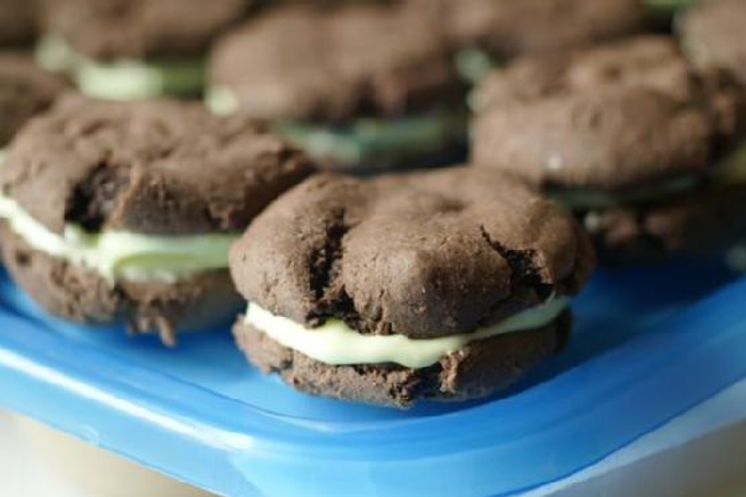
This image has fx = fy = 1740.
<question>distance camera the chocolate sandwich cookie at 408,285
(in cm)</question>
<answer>27.6 cm from the camera.</answer>
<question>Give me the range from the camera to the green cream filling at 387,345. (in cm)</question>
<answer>28.2 cm, roughly.</answer>
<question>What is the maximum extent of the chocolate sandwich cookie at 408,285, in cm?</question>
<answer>Somewhere around 5.7 cm.</answer>
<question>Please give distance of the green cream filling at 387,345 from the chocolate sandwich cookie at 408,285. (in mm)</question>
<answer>Close to 12 mm.</answer>
